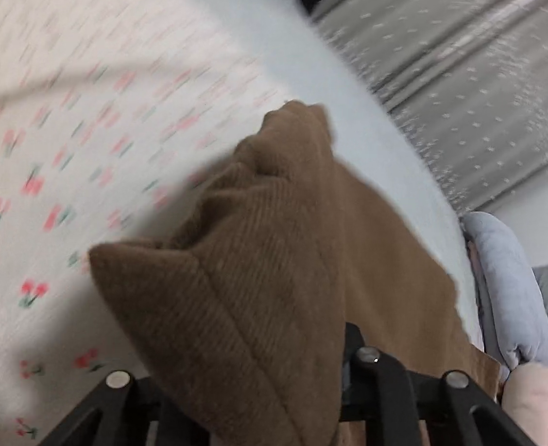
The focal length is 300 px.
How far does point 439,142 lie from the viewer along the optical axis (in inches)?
84.86

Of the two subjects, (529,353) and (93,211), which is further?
(529,353)

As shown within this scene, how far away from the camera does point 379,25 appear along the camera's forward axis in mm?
1872

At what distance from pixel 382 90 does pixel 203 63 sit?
2250 mm

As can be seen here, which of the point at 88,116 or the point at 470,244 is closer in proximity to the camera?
the point at 88,116

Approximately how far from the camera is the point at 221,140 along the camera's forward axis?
0.819 feet

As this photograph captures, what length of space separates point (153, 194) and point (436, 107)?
8.150ft

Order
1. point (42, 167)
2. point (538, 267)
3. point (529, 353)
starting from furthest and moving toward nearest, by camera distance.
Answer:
point (538, 267), point (529, 353), point (42, 167)

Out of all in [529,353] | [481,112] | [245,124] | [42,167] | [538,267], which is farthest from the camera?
[481,112]

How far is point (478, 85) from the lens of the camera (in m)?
1.795

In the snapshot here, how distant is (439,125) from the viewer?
209.2cm

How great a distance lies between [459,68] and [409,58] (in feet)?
1.367

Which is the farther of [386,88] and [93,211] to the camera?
[386,88]

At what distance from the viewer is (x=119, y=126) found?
0.578 feet

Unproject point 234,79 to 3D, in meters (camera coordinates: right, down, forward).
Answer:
(-0.048, -0.169, 0.323)

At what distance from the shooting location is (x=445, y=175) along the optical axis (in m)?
2.270

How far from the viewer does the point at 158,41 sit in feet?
0.824

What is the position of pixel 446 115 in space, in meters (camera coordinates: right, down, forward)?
(1.383, -0.881, 2.031)

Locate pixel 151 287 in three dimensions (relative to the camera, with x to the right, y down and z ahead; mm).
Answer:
(-23, 12, 52)

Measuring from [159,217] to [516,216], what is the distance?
111.98 inches

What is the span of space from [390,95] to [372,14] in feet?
2.291

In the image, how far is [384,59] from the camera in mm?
1999

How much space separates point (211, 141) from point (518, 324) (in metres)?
0.937
